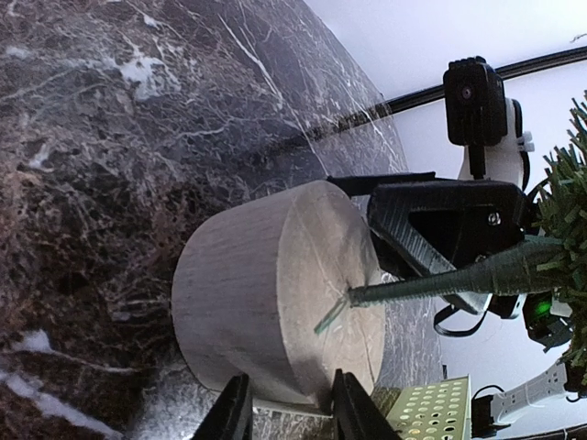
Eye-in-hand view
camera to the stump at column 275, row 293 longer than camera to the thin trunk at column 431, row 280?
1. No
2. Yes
1
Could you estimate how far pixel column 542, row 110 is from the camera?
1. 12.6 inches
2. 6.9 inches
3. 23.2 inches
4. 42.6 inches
3
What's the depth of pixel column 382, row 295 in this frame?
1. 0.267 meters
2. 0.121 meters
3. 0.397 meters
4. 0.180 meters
2
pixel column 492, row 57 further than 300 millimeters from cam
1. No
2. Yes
2
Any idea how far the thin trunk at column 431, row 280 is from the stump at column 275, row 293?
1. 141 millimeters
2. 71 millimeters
2
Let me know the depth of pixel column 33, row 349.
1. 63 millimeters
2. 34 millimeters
1
